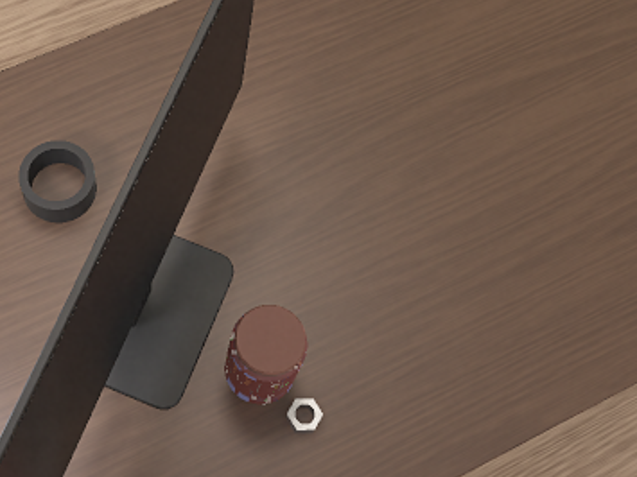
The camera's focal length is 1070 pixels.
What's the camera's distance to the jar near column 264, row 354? 123 cm
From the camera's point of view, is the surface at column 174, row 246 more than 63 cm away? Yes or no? yes
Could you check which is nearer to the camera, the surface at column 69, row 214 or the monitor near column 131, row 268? the monitor near column 131, row 268
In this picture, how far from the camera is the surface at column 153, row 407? 134 cm
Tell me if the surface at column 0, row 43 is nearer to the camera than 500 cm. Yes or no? yes
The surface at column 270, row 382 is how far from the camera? 125 cm
